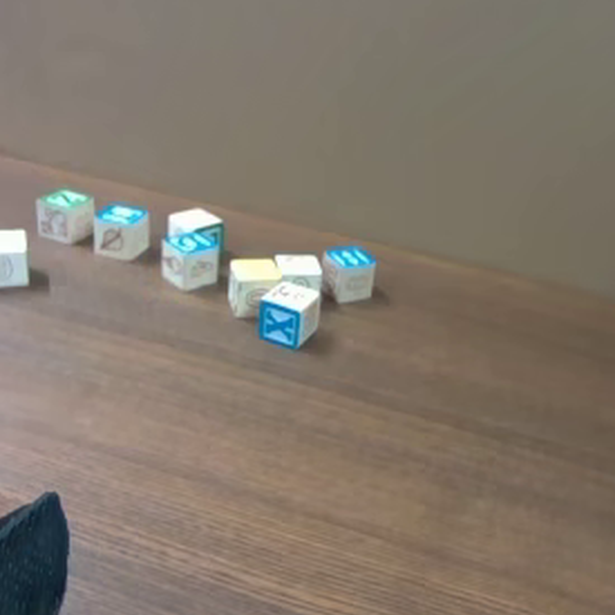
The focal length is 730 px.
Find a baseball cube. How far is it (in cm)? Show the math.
Location: (188, 251)
Endpoints: (162, 261), (218, 261)
Size in the image = 218 - 162 = 56 px
Real size ≈ 4.0 cm
Distance = focal length · real size / size in the image = 730 · 4.0 / 56 = 52.1 cm
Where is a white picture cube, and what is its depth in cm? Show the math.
Location: (1, 244)
Endpoints: (1, 231), (1, 287)
Size in the image = 287 - 231 = 56 px
Real size ≈ 3.7 cm
Distance = focal length · real size / size in the image = 730 · 3.7 / 56 = 48.2 cm
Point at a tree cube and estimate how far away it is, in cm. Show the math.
Location: (63, 209)
Endpoints: (36, 215), (92, 215)
Size in the image = 92 - 36 = 56 px
Real size ≈ 4.1 cm
Distance = focal length · real size / size in the image = 730 · 4.1 / 56 = 53.4 cm
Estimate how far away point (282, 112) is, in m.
0.626
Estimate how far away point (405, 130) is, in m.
0.610
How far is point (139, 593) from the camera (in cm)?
29.6
